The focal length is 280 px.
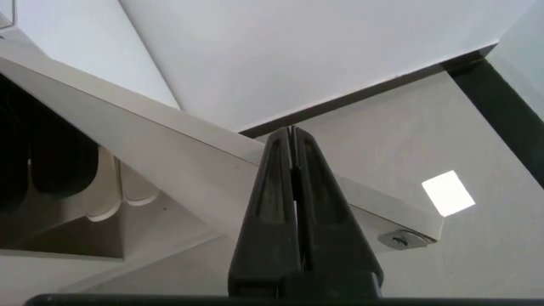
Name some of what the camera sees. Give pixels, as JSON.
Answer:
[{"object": "small handle", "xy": [399, 240]}]

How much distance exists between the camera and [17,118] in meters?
0.371
